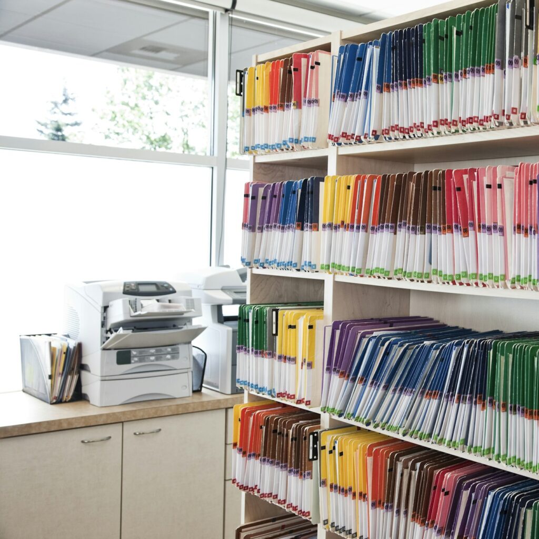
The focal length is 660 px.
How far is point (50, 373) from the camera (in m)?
3.12
